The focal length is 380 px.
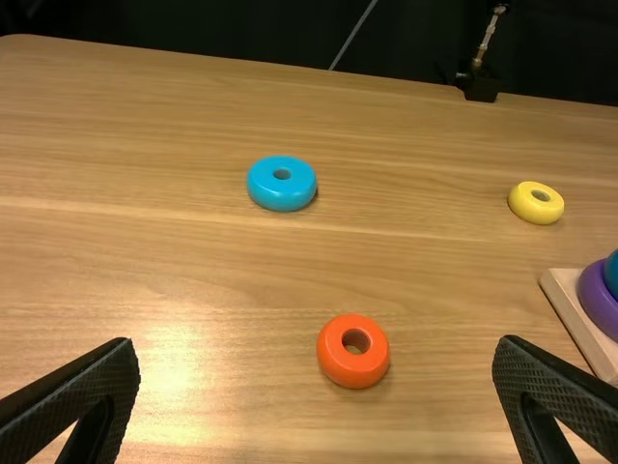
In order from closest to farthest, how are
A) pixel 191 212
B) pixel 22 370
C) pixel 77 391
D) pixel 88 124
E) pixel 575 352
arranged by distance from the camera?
pixel 77 391
pixel 22 370
pixel 575 352
pixel 191 212
pixel 88 124

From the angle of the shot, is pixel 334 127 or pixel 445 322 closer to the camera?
pixel 445 322

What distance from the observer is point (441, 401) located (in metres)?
0.218

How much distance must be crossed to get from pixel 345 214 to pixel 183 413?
199 millimetres

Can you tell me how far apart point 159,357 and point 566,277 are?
287mm

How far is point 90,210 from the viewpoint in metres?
0.296

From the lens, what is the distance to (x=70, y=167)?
1.083 feet

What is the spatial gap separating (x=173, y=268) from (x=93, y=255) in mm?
57

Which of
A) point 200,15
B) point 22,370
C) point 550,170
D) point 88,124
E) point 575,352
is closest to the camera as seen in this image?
point 22,370

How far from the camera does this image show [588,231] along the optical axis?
35.6 centimetres

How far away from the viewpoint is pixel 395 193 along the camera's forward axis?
362mm

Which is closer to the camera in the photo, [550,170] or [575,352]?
[575,352]

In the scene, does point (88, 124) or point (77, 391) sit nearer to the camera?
point (77, 391)

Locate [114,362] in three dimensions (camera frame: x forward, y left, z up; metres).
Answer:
(0.073, 0.039, -0.026)

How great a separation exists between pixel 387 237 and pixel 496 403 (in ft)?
0.468

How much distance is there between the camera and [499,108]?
54.8 centimetres

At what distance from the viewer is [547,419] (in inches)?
2.60

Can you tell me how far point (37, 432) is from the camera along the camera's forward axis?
5.7 cm

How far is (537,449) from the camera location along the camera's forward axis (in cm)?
6.7

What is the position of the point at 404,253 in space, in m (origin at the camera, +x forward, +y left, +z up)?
(0.303, -0.073, -0.019)

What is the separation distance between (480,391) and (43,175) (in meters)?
0.371

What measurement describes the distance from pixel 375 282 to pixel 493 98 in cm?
42.6

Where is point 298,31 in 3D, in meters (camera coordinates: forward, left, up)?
(0.610, 0.022, 0.322)
